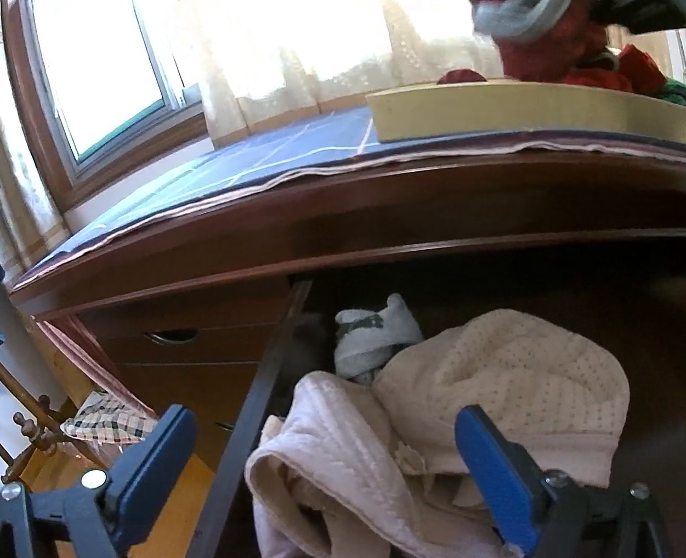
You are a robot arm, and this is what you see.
what's the real distance the wooden drawer at <247, 423> to the closed drawer at <181, 336> About 22.6 centimetres.
what's the real distance the shallow cream tray at <499, 111> to the point at <545, 303> About 17.2 centimetres.
what's the real distance the cream dotted garment at <515, 379> to the point at <58, 162> About 145.7 centimetres.
what's the real distance the point at <390, 191> to the point at <122, 485> About 16.5 centimetres.
